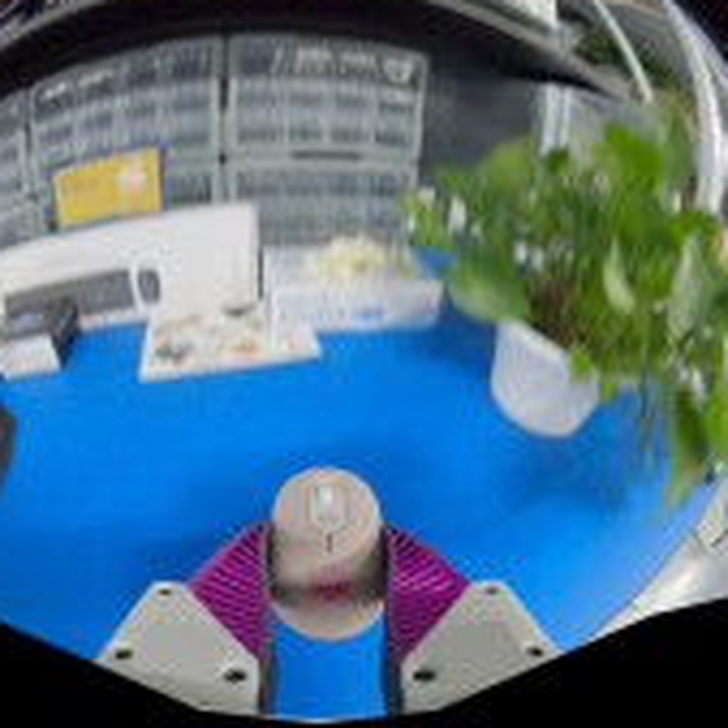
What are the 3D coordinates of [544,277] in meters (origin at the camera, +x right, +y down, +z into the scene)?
(0.211, -0.100, 0.392)

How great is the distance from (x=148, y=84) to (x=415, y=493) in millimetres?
565

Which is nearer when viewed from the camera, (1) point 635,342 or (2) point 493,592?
(2) point 493,592

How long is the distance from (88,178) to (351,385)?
0.405 meters

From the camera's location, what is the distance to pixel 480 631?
0.074m

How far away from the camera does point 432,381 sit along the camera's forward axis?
42.1 centimetres

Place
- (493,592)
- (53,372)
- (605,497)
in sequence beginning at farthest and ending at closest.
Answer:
1. (53,372)
2. (605,497)
3. (493,592)

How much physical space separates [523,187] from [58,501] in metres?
0.488

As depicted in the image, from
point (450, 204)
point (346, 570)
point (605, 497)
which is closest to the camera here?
point (346, 570)

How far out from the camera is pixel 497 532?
27.3 centimetres

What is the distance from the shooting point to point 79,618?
0.510 ft

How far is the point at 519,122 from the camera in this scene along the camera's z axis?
65.7cm

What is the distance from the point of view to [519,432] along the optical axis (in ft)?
1.212

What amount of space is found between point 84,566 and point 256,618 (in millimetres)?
224

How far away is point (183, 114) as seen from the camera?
0.366 metres

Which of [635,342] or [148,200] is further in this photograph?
[148,200]

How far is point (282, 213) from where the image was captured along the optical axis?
19.94 inches

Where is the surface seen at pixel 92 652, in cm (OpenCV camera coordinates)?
(-17.4, 19.3, 13.9)

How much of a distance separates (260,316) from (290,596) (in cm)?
40.9

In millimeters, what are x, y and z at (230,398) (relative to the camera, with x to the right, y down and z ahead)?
(-133, 34, 359)

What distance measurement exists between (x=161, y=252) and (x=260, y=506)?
0.340 metres

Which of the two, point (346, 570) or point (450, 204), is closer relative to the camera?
point (346, 570)

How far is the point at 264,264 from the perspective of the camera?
1.550 ft
